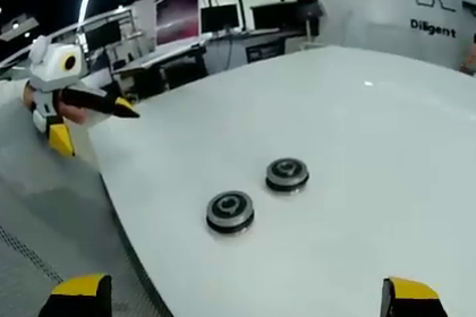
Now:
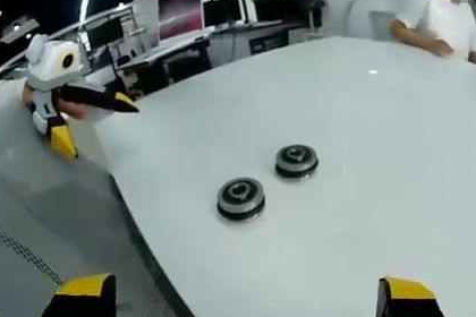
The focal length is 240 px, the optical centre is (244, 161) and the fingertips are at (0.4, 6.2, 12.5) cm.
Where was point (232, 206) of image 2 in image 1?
[221, 220]
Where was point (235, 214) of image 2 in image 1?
[223, 228]
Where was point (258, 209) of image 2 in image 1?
[247, 223]
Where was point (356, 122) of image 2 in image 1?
[349, 135]
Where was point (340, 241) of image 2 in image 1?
[329, 255]
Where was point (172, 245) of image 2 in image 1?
[161, 255]
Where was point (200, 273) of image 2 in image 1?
[188, 285]
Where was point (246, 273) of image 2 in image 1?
[234, 286]
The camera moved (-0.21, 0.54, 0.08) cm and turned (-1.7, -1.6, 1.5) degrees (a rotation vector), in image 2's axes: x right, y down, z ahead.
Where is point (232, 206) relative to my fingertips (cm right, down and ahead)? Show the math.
Same point in image 1: (221, 220)
Lens distortion: small
With the camera's turn undone = (221, 220) rotated by (1.7, 1.6, -1.5) degrees = (229, 213)
Parallax in y = 213 - 206 = 7 px, too small to triangulate
Estimated depth ≈ 19.9 cm
Right of the camera = (x - centre x) · depth / focal length = (232 - 244) · 19.9 / 240 = -1.0 cm
Down from the camera = (y - centre y) · depth / focal length = (206 - 161) · 19.9 / 240 = 3.7 cm
From the fingertips = (right, down, depth) - fingertips = (-1.0, 3.7, 19.9) - (0.4, 6.2, 12.5) = (-1.4, -2.5, 7.4) cm
Between the fingers? no
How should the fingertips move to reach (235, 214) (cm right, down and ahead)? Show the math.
Same point in image 1: (223, 228)
Lens distortion: small
With the camera's turn undone = (223, 228) rotated by (1.7, 1.6, -1.5) degrees = (232, 221)
Parallax in y = 221 - 214 = 7 px, too small to triangulate
Estimated depth ≈ 19.7 cm
Right of the camera = (x - centre x) · depth / focal length = (235 - 244) · 19.7 / 240 = -0.7 cm
Down from the camera = (y - centre y) · depth / focal length = (214 - 161) · 19.7 / 240 = 4.4 cm
From the fingertips = (right, down, depth) - fingertips = (-0.7, 4.4, 19.7) - (0.4, 6.2, 12.5) = (-1.1, -1.8, 7.2) cm
Between the fingers? no
